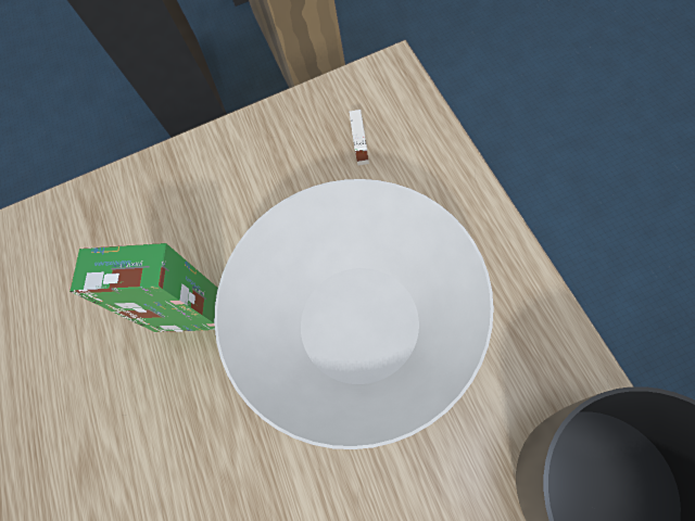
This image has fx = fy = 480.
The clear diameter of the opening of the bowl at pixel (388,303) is 22 cm.
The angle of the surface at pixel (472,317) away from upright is 34 deg.
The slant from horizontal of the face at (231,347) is 57 deg.
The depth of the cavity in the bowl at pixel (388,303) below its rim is 8 cm.
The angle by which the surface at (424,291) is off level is 54 deg.
